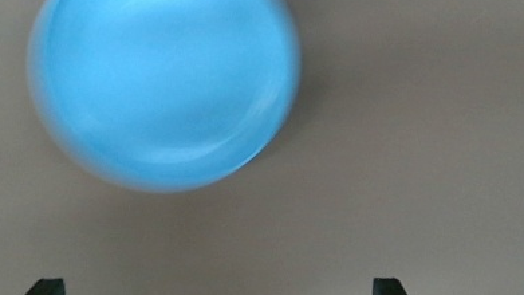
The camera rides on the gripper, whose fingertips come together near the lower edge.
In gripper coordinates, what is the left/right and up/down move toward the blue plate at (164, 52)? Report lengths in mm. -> Move 61 millimetres left and 72 millimetres up.
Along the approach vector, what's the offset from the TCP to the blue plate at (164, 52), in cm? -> Something like 25.8 centimetres.
